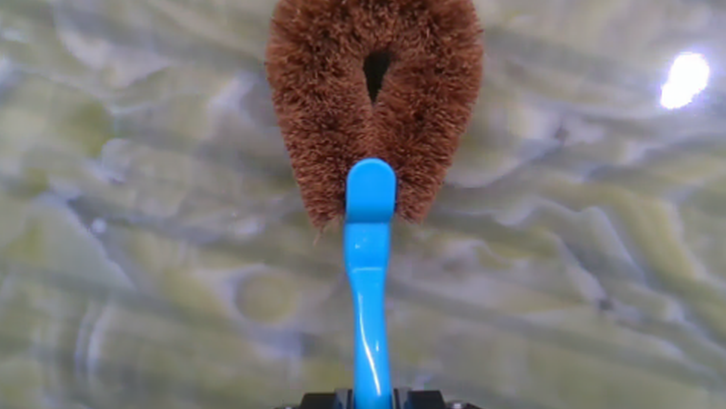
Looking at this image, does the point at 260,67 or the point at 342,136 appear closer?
the point at 342,136

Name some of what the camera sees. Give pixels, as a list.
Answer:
- small brush (369, 173)

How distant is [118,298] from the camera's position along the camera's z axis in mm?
325

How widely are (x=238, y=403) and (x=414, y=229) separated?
12.3 cm

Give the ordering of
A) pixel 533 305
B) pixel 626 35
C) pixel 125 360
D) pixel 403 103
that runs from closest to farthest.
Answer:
pixel 403 103 → pixel 626 35 → pixel 533 305 → pixel 125 360

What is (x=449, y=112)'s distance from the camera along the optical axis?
8.32 inches

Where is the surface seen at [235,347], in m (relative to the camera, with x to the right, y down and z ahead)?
(-0.060, 0.068, 0.328)

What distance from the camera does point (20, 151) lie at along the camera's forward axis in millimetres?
308

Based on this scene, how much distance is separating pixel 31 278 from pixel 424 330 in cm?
18.4

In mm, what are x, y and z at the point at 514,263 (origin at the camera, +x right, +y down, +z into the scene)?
(68, 26, 307)

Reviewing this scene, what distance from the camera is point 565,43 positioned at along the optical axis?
27.9 centimetres

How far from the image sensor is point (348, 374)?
0.328 metres

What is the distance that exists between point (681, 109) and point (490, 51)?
0.272ft

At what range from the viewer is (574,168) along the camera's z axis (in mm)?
293

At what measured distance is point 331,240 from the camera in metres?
0.310

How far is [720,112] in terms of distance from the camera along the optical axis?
11.10 inches

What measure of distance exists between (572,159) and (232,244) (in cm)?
15.5

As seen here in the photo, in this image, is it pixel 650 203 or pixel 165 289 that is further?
pixel 165 289
